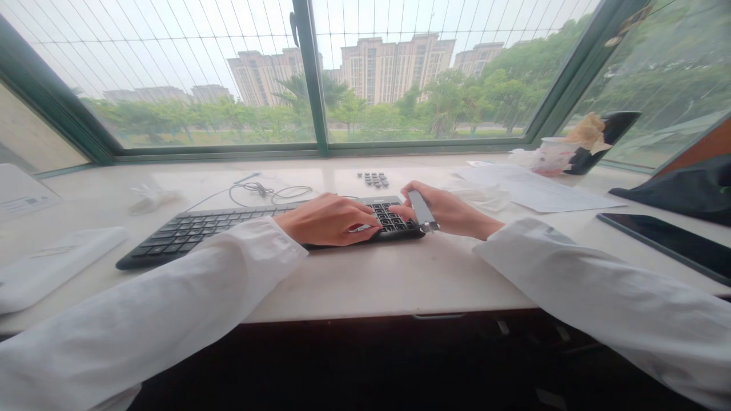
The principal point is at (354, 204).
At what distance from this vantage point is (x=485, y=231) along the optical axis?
204 mm

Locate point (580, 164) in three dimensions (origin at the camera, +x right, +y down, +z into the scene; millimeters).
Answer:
(660, -157, 517)

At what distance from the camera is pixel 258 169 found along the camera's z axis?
2.107ft

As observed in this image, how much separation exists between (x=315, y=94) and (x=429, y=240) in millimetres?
697

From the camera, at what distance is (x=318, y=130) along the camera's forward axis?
0.68 meters

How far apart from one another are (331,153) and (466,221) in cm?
68.1

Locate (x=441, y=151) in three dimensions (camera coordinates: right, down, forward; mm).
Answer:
(403, -331, 831)

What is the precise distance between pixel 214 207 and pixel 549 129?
125.5cm

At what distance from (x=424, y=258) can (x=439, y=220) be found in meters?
0.07

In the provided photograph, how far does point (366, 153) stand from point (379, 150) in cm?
6.2

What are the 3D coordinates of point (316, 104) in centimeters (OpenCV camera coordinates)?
(-13.9, -46.0, 61.3)

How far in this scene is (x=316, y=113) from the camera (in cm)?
63.4

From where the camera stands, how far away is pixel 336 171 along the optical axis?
59.2cm

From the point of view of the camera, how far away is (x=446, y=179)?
499mm

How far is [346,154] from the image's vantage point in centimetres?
77.0

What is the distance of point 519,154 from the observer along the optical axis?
620 millimetres

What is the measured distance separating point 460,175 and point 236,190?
0.65m

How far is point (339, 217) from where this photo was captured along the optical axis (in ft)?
0.69
